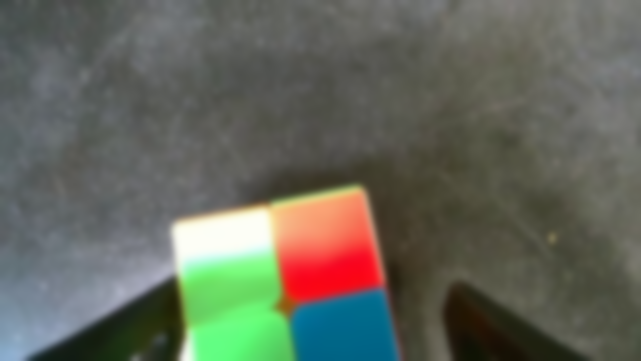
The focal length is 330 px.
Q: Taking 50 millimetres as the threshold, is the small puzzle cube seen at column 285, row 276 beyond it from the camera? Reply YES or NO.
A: YES
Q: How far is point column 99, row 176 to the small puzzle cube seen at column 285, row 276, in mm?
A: 101 millimetres
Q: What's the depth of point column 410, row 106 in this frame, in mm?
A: 143 millimetres
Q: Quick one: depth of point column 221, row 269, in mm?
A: 84 millimetres
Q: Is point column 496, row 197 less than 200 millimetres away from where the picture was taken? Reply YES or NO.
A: YES
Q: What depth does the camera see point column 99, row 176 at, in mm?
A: 135 millimetres
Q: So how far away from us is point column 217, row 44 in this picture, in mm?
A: 146 millimetres
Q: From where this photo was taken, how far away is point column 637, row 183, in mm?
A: 140 millimetres
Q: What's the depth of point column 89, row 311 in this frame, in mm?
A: 127 millimetres
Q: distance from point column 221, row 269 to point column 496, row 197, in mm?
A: 114 millimetres
